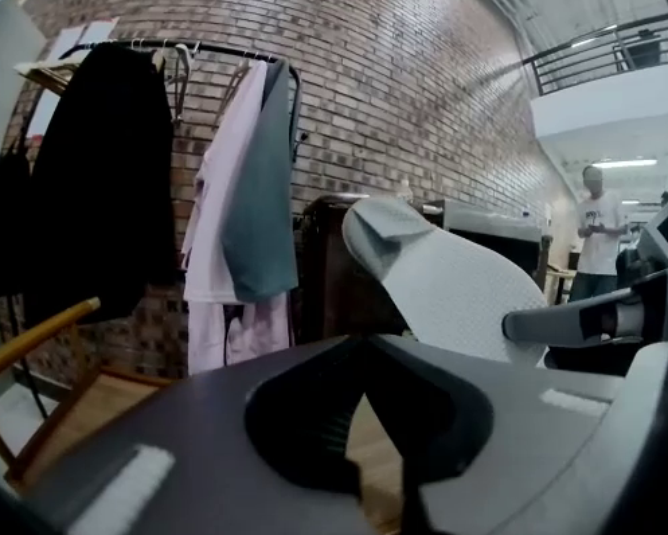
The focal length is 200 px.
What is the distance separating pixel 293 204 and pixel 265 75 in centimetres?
50.1

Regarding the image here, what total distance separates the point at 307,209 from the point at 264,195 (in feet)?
0.97

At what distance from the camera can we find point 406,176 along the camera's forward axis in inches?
37.06

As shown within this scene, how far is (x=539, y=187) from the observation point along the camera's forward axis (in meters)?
1.66

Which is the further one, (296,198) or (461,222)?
(296,198)

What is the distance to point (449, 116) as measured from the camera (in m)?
0.97

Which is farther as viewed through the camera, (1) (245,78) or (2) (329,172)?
(2) (329,172)

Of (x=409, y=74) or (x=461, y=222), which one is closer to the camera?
(x=461, y=222)

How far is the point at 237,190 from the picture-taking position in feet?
1.03

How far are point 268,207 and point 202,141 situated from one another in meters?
0.60

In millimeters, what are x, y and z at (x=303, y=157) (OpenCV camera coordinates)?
(-138, -446, 761)

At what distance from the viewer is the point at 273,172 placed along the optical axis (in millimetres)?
335

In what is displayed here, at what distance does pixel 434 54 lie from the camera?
2.757 ft

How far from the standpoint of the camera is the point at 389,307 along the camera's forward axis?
0.48 meters

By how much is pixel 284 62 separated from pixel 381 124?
0.69 metres

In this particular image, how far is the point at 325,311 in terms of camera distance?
502 millimetres

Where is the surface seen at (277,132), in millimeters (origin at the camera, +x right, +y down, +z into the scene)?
(-113, -246, 325)
